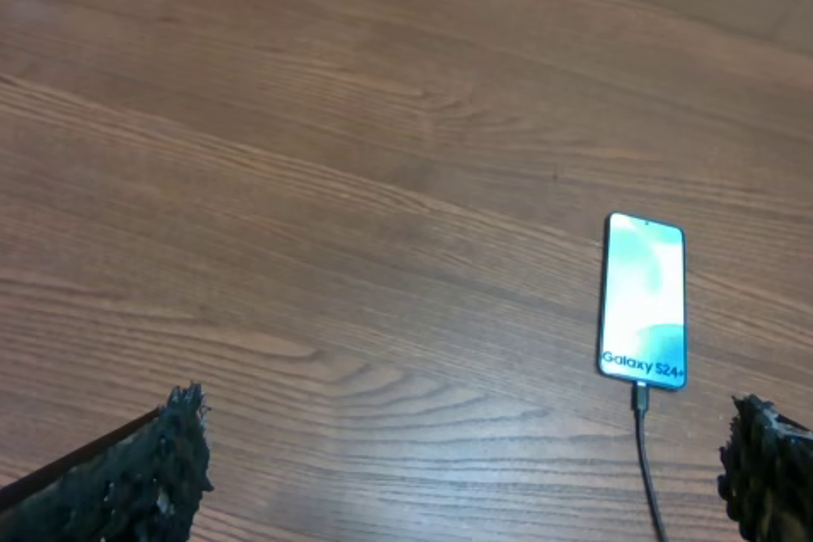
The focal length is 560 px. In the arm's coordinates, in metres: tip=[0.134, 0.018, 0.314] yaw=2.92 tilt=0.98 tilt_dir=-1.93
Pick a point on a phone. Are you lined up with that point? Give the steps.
Phone: pixel (645, 322)
Where the gripper would land if it went straight down: (370, 514)
Offset right in the picture ≈ 0.218 m
Offset up in the picture ≈ 0.152 m
Picture right, in the arm's axes = (cos(yaw), sin(yaw)) = (cos(2.92), sin(2.92)) = (-0.976, 0.220)
Picture up, in the arm's axes = (-sin(yaw), cos(yaw)) = (-0.220, -0.976)
Move = offset right × picture right + offset up × picture up = 0.218 × (-0.976, 0.220) + 0.152 × (-0.220, -0.976) = (-0.246, -0.100) m
Goal = tip + move = (0.134, 0.018) + (-0.246, -0.100) = (-0.112, -0.082) m
Length of the move = √((-0.246)² + (-0.100)²) = 0.266 m
Lined up (within 0.02 m)? 0.266 ≥ 0.02, so no
